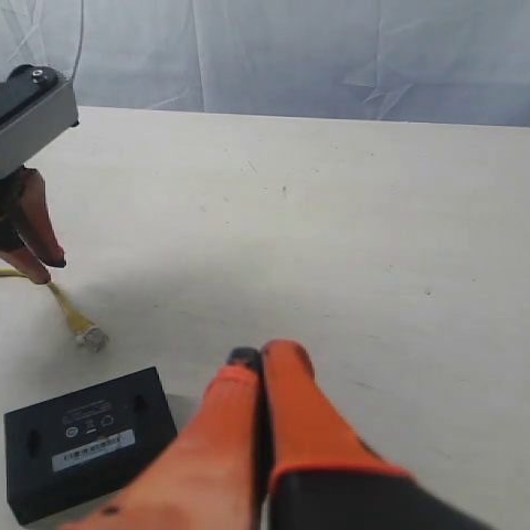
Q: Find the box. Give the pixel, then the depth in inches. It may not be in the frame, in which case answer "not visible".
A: (87,443), 11.0 inches
